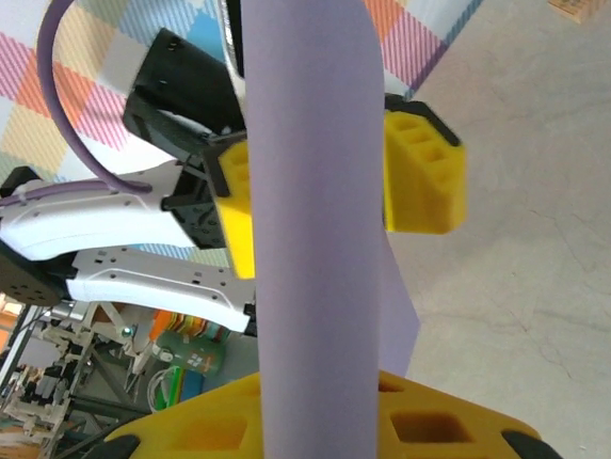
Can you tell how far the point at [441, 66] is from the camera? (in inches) approx. 25.1 inches
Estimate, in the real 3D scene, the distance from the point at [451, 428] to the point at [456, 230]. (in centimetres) approx. 42.4 centimetres
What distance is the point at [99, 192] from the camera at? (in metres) approx. 0.363 metres
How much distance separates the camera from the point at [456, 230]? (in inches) approx. 18.4 inches
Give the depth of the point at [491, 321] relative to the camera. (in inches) approx. 15.0 inches
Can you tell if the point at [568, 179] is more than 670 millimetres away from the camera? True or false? false
